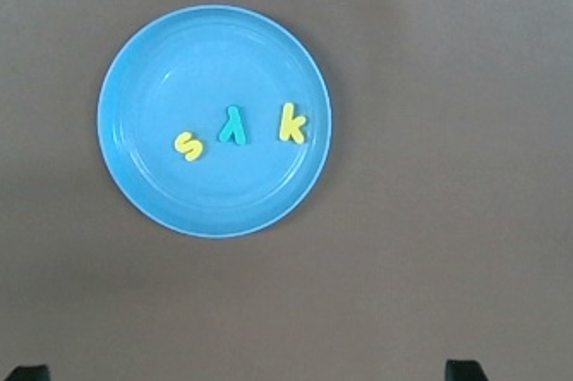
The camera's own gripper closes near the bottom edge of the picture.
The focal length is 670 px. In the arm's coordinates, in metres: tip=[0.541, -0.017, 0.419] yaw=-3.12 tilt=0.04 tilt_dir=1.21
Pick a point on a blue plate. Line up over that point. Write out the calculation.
Blue plate: at (206, 60)
Where the gripper would land: (290, 133)
Error right in the picture ≈ -0.071 m
Error up in the picture ≈ 0.065 m
Picture right, in the arm's axes = (cos(yaw), sin(yaw)) = (cos(-3.12), sin(-3.12)) = (-1.000, -0.022)
Picture up, in the arm's axes = (-sin(yaw), cos(yaw)) = (0.022, -1.000)
Move = error right · picture right + error up · picture up = -0.071 · (-1.000, -0.022) + 0.065 · (0.022, -1.000) = (0.072, -0.063) m
Goal = tip + move = (0.541, -0.017) + (0.072, -0.063) = (0.613, -0.080) m
Length of the move = √(0.072² + (-0.063)²) = 0.096 m
Already lined up (within 0.02 m)? 0.096 ≥ 0.02, so no
